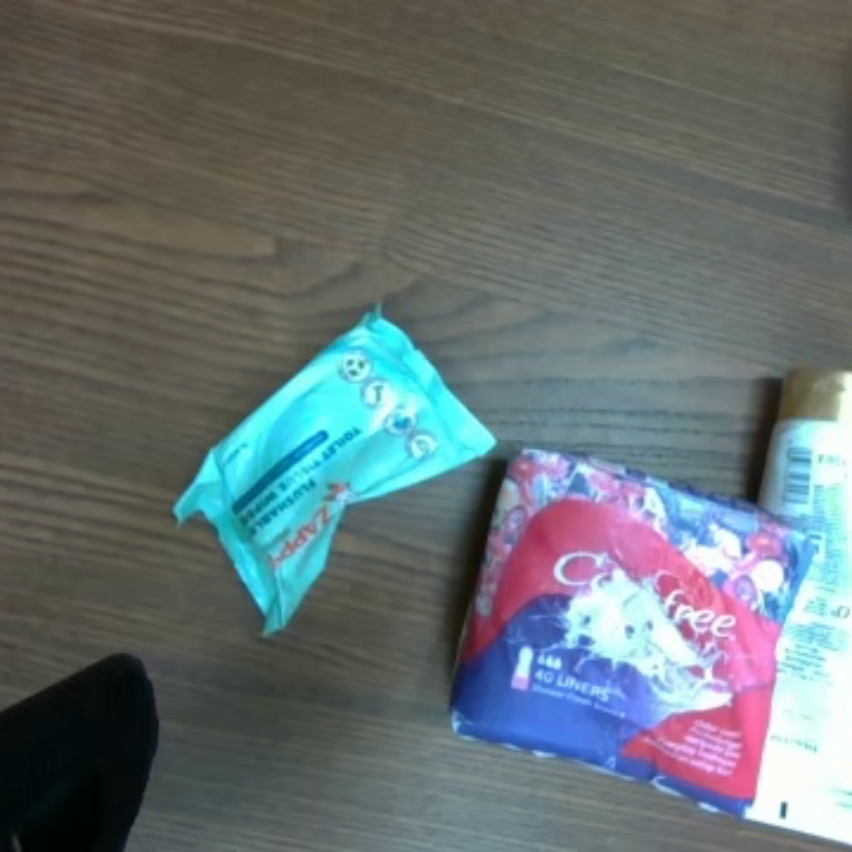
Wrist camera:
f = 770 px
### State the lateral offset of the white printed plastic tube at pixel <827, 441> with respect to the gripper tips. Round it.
right 13 cm

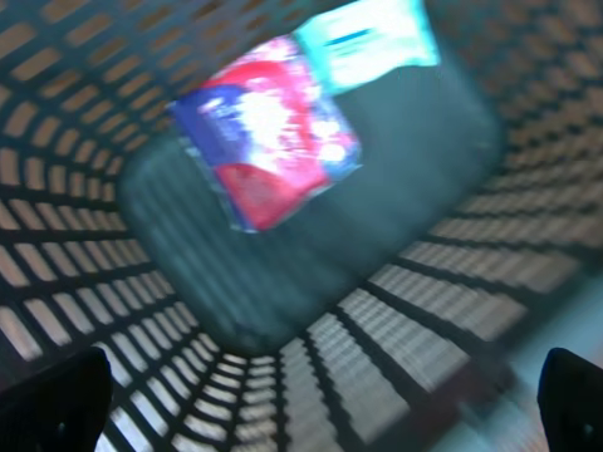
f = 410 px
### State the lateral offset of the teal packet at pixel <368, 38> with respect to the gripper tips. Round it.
right 5 cm

